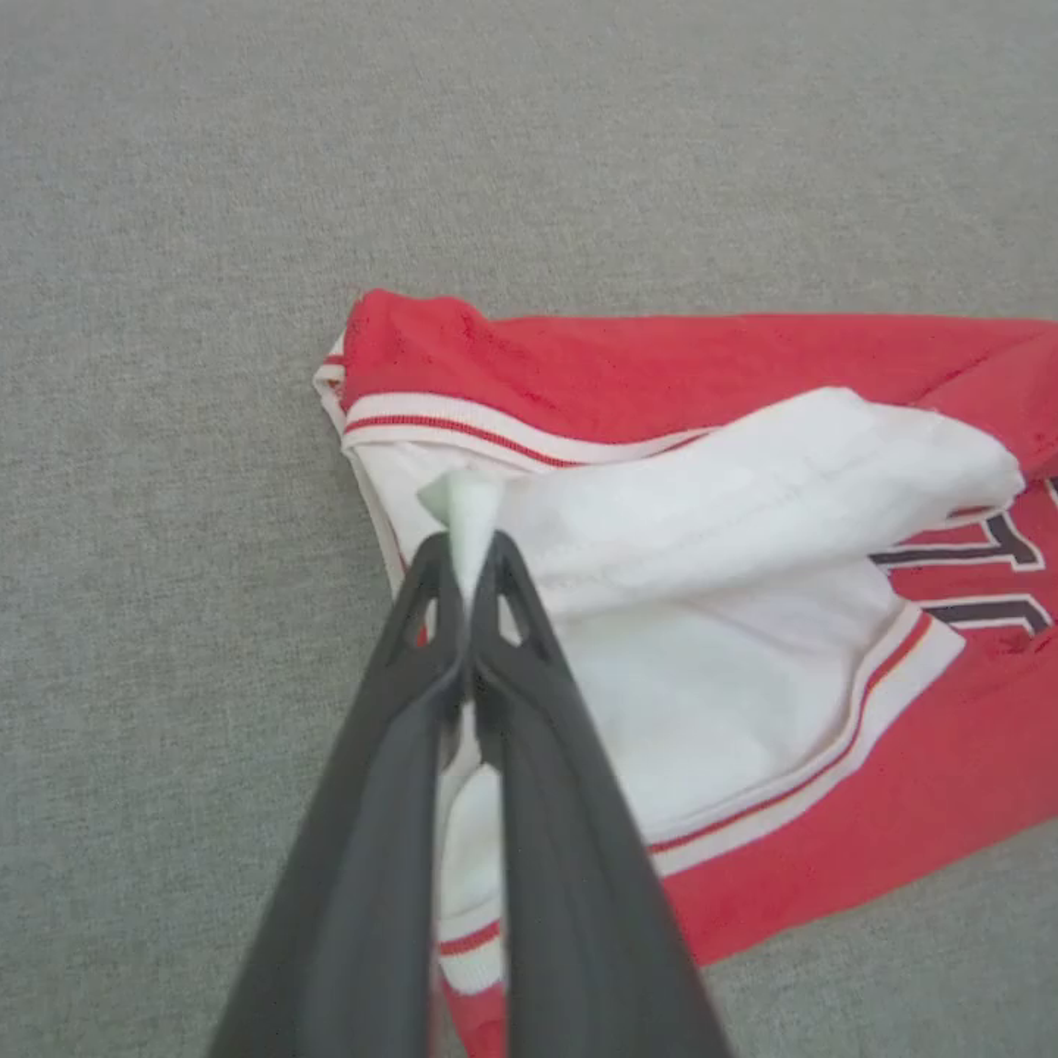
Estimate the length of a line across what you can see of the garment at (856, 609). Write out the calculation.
Actual size: about 17.7 cm
Endpoints: (849, 317), (863, 899)
Size in pixels = sqrt((863 - 849)^2 + (899 - 317)^2) = 582 px
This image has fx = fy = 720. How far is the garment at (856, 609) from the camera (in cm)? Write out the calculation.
Depth = focal length * actual size / size in pixels = 720 * 17.7 / 582 = 21.9 cm
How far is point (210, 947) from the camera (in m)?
0.167
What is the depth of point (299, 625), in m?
0.197
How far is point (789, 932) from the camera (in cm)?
17.9
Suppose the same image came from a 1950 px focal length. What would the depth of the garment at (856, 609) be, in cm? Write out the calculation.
Depth = focal length * actual size / size in pixels = 1950 * 17.7 / 582 = 59.3 cm
